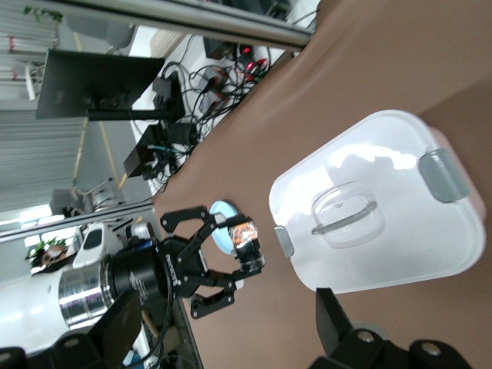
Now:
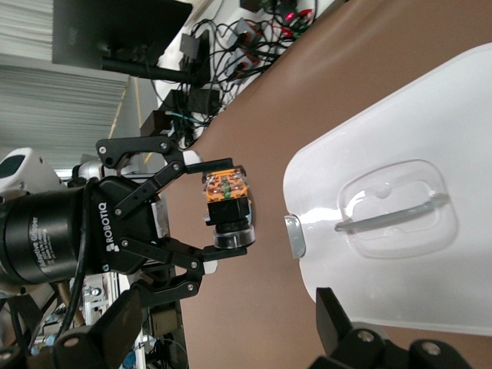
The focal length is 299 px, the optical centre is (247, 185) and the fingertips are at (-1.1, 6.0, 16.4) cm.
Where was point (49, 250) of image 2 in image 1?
[144, 290]
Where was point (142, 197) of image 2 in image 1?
[193, 248]
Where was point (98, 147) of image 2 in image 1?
[161, 220]
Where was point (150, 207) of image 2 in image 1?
[198, 253]
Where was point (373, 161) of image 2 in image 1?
[328, 183]
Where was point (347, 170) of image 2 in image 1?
[313, 190]
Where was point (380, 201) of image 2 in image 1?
[338, 209]
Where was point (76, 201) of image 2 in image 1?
[153, 257]
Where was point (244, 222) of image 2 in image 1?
[257, 253]
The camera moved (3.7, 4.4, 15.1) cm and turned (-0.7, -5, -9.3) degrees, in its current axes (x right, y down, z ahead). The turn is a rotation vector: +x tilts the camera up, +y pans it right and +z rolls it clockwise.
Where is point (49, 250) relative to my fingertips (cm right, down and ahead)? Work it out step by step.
In image 1: (144, 290)
Lens distortion: small
Corrected for the turn = (144, 290) rotated by (0.7, 5, 9.3) degrees = (158, 268)
Disparity in x = 158 - 49 = 109 px
Pixels from centre = 158 - 247 = -89 px
Depth = (focal length * move right - pixels from centre * move ahead) / disparity = (299 * 3.7 - (-89) * 15.1) / 109 = (1106.3 - (-1343.9)) / 109 = 2450.2 / 109 = 22.5 cm
Right of the camera: about -15.1 cm
Down from the camera: about 4.9 cm
Offset = (right, down, depth) - fingertips = (-15.1, 4.9, 22.5) - (-1.1, 6.0, 16.4) = (-14.0, -1.1, 6.1) cm
If I closed now, would that point be between the fingertips? no
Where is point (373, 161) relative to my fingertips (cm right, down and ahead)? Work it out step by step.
In image 1: (328, 183)
Lens distortion: small
Corrected for the turn = (328, 183) rotated by (0.7, 5, 9.3) degrees = (356, 195)
Disparity in y = 195 - 161 = 34 px
Pixels from centre = 195 - 185 = 10 px
Depth = (focal length * move down - pixels from centre * move ahead) / disparity = (299 * 4.4 - 10 * 15.1) / 34 = (1315.6 - 151) / 34 = 1164.6 / 34 = 34.3 cm
Right of the camera = (x - centre x) * depth / focal length = (373 - 247) * 34.3 / 299 = 14.5 cm
Down from the camera = (y - centre y) * depth / focal length = (161 - 185) * 34.3 / 299 = -2.8 cm
Offset = (right, down, depth) - fingertips = (14.5, -2.8, 34.3) - (-1.1, 6.0, 16.4) = (15.6, -8.8, 17.9) cm
If I closed now, would that point be between the fingertips? no
